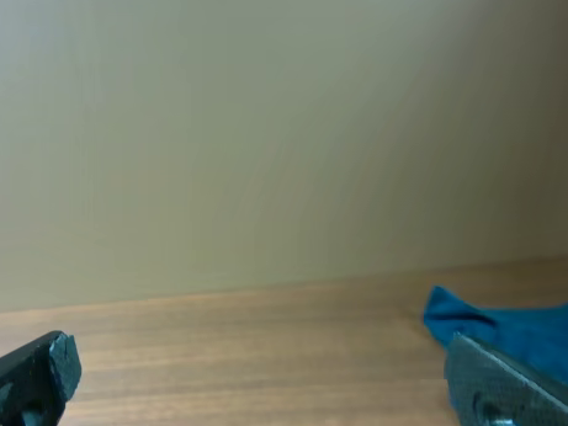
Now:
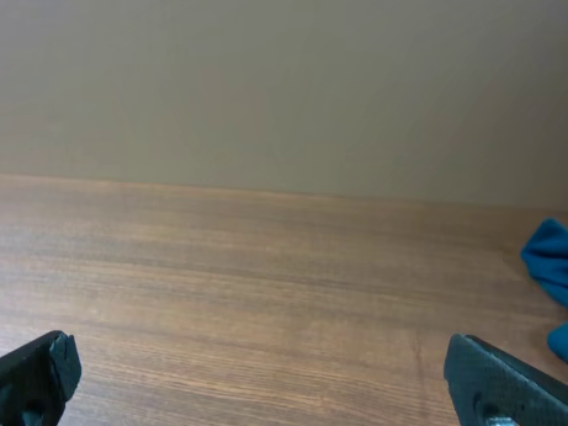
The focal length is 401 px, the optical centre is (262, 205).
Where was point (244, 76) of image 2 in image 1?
[160, 195]
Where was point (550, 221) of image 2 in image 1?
[437, 287]
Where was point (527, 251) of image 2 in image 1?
[427, 317]
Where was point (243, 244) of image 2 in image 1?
[178, 357]
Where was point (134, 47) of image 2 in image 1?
[51, 181]
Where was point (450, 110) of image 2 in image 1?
[343, 199]
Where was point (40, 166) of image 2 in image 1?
out of view
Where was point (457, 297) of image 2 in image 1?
[375, 373]
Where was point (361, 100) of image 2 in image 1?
[268, 201]
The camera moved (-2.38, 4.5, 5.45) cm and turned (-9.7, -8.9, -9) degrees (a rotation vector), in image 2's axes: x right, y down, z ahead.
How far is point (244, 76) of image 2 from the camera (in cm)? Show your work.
Same point in image 1: (160, 195)
Lens distortion: small
Corrected for the turn = (160, 195) rotated by (9.7, 8.9, 9) degrees = (231, 116)
Parallax in y = 116 - 76 = 40 px
Pixels from centre = 116 - 205 = -89 px
Depth = (focal length × move down - pixels from centre × move ahead) / parallax = (401 × 4.5 - (-89) × 5.45) / 40 = (1804.5 - (-485.05)) / 40 = 2289.55 / 40 = 57.2 cm
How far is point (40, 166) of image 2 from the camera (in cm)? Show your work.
Same point in image 1: out of view, so can't triangulate
Estimated depth ≈ 68.9 cm
